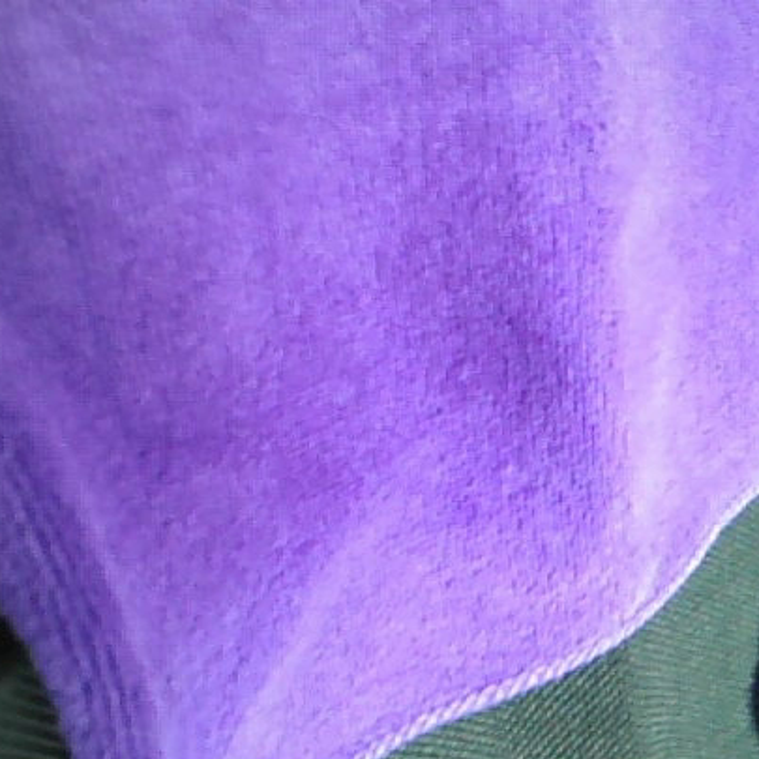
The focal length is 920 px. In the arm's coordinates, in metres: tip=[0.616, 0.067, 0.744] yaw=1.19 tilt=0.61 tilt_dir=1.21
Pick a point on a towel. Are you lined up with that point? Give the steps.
Towel: at (327, 357)
Where the gripper would land if lowered straight down: (369, 597)
Gap right in the picture: about -0.005 m
Gap up in the picture: about 0.036 m
Picture right, in the arm's axes = (cos(yaw), sin(yaw)) = (cos(1.19), sin(1.19)) = (0.372, 0.928)
Picture up, in the arm's axes = (-sin(yaw), cos(yaw)) = (-0.928, 0.372)
Move = gap right * picture right + gap up * picture up = -0.005 * (0.372, 0.928) + 0.036 * (-0.928, 0.372) = (-0.035, 0.009) m
Goal = tip + move = (0.616, 0.067) + (-0.035, 0.009) = (0.581, 0.076) m
Distance to move = sqrt((-0.035)^2 + 0.009^2) = 0.036 m
Lined up (within 0.02 m)? 0.036 >= 0.02, so no
